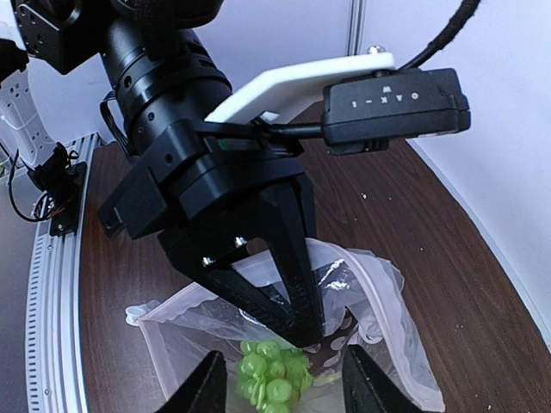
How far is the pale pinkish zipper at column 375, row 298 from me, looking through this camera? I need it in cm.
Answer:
11cm.
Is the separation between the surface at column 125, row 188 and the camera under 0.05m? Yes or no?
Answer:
No.
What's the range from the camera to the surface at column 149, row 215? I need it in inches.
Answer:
4in.
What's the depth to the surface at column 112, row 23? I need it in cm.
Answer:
12cm.
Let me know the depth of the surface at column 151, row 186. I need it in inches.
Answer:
4in.
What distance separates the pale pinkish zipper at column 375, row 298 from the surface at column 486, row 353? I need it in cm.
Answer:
39cm.
